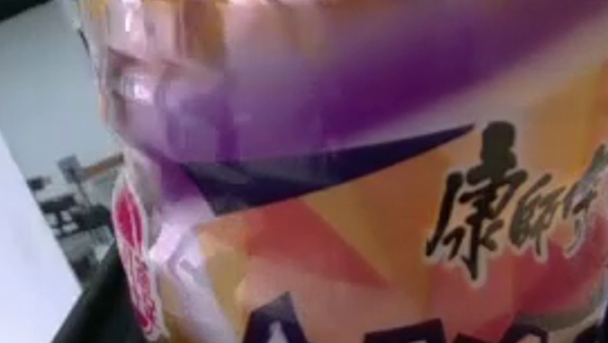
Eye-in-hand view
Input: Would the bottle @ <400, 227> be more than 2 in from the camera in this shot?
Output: yes
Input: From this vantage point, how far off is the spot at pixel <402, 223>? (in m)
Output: 0.065 m, roughly.
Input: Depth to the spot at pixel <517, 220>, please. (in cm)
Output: Somewhere near 6.9 cm.
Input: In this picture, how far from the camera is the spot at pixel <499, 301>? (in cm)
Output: Somewhere near 7.1 cm.
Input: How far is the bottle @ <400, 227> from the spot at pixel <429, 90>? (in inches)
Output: approx 0.5 in
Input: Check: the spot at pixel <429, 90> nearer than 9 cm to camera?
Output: yes
